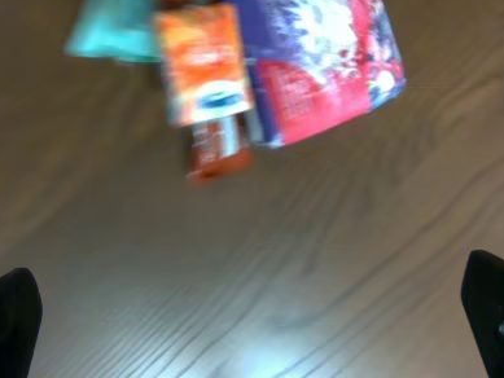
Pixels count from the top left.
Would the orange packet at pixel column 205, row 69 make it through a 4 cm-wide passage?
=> no
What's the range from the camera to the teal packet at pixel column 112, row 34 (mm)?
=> 305 mm
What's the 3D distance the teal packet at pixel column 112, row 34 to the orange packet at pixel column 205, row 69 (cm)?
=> 8.0 cm
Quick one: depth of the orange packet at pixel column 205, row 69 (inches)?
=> 11.0 in
